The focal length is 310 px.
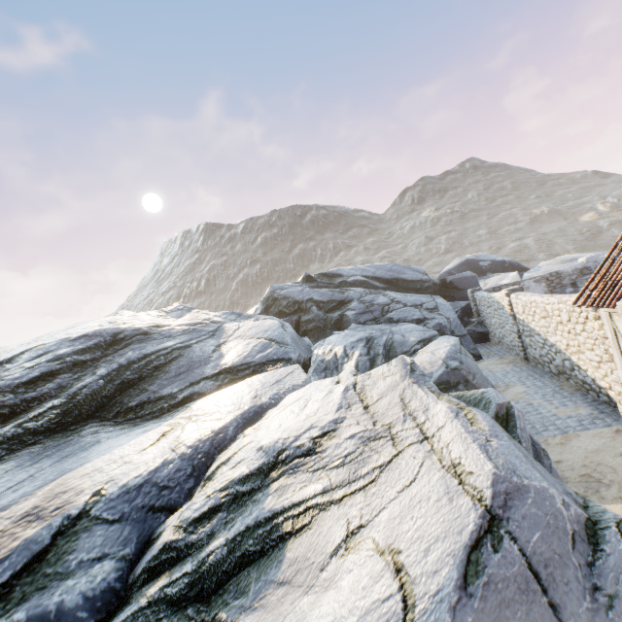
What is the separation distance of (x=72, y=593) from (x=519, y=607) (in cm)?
423

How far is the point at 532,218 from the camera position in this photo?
66.2 m

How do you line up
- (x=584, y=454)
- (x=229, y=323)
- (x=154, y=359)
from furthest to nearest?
(x=229, y=323) → (x=154, y=359) → (x=584, y=454)

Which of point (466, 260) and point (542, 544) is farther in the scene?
point (466, 260)

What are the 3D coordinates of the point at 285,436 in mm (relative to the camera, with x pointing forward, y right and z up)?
(4316, -357, -1747)

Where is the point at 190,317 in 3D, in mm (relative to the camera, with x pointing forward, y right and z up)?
(14953, -5771, -304)

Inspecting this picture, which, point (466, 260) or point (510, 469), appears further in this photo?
point (466, 260)

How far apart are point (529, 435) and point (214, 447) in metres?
5.26

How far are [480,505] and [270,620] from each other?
1930 mm

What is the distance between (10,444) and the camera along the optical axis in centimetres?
712

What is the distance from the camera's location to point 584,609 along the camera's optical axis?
6.45ft

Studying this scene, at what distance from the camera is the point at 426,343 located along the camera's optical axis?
39.4 feet

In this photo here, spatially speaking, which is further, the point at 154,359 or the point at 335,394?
the point at 154,359

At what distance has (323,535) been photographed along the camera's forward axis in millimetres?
2963

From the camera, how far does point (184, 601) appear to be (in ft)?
10.7

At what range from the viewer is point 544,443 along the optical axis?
7.58 meters

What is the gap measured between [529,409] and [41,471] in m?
12.3

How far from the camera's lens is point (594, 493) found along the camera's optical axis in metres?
5.74

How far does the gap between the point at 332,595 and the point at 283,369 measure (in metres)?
6.59

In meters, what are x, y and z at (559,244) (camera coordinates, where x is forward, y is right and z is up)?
(48.62, 38.82, 10.41)

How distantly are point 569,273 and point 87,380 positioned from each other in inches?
939

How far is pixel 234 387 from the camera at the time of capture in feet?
27.5

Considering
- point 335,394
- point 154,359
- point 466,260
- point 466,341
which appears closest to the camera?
point 335,394
